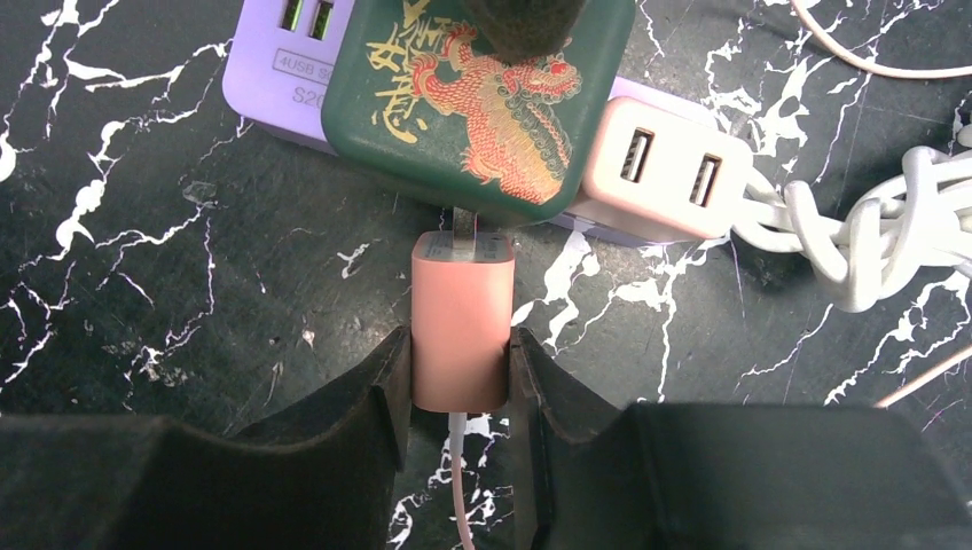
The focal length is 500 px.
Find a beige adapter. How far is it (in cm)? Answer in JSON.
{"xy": [663, 186], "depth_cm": 11.7}
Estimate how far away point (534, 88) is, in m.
0.101
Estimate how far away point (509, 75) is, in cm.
10.0
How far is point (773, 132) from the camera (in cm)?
19.3
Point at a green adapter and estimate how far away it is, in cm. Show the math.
Pixel: (473, 125)
Opposite edges: (343, 42), (598, 123)
Apparent size = √((598 - 343)² + (123 - 42)²) = 268 px
Physical size ≈ 5.5 cm
Depth = focal length × physical size / apparent size = 500 × 5.5 / 268 = 10.3 cm
